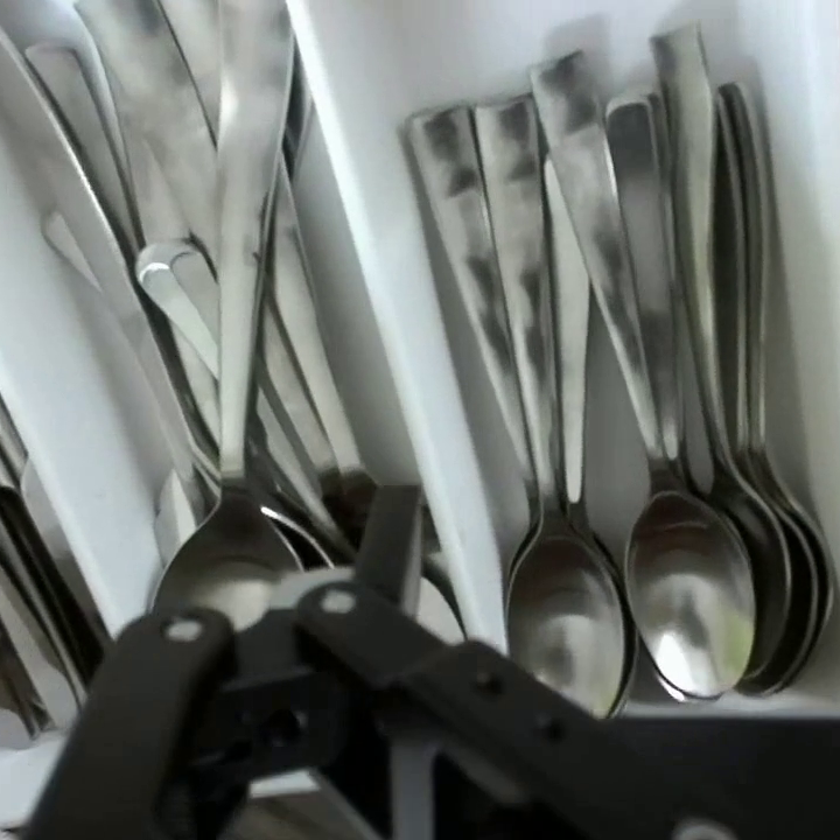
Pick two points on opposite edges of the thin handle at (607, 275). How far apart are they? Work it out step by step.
Real size ~ 12.1 cm
Edge pixels: (559, 60), (651, 467)
Size in pixels = sqrt((651 - 559)**2 + (467 - 60)**2) = 417 px
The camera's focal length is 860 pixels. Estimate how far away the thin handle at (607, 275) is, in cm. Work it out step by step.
Depth = focal length * real size / size in pixels = 860 * 12.1 / 417 = 25.0 cm
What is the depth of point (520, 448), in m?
0.27
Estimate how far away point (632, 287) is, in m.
0.25
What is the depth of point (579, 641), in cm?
27.3
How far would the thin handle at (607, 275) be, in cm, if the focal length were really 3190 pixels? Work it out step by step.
Depth = focal length * real size / size in pixels = 3190 * 12.1 / 417 = 92.6 cm
